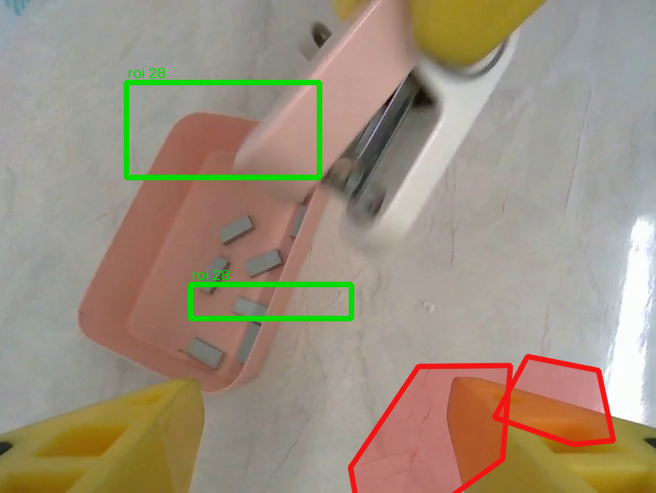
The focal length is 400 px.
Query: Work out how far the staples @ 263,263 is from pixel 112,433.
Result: 22.5 centimeters
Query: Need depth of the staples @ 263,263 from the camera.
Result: 29.3 centimeters
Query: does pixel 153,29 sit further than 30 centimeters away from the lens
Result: Yep
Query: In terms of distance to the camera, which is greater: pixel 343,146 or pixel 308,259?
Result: Pixel 308,259
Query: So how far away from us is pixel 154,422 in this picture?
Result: 7.0 centimeters
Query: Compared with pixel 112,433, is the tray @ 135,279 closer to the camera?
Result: Nope
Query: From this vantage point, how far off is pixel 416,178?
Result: 8.9 centimeters
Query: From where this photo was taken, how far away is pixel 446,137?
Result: 8.8 centimeters
